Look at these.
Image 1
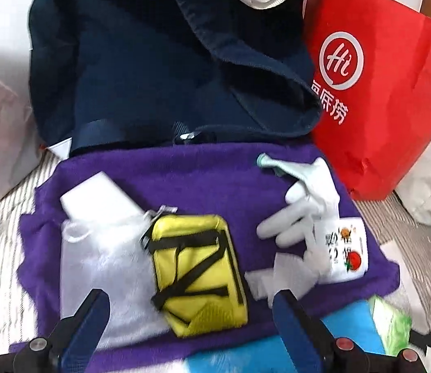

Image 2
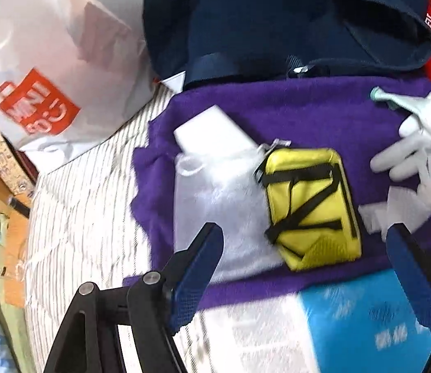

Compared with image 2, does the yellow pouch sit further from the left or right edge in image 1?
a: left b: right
b: right
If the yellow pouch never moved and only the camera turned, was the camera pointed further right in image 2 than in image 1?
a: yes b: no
b: no
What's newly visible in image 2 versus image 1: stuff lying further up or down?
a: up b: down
b: down
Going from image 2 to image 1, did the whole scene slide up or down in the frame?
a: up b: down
b: down
